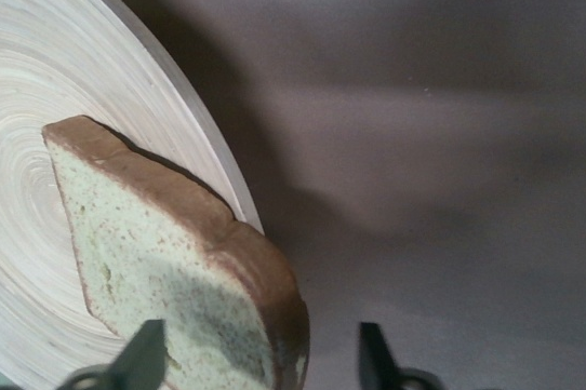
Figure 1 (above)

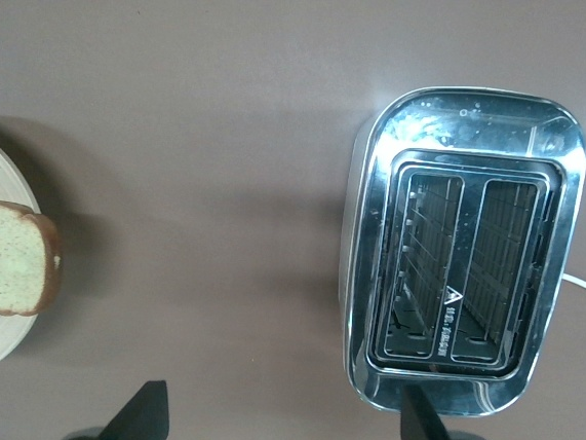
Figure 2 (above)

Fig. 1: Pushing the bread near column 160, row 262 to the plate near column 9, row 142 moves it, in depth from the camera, farther
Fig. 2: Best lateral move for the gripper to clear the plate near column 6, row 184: right.
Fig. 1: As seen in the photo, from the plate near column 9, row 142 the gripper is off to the right.
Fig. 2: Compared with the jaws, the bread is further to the left in the image.
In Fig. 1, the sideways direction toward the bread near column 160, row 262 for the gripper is left.
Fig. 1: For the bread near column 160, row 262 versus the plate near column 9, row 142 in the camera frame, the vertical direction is down.
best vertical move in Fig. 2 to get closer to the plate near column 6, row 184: up
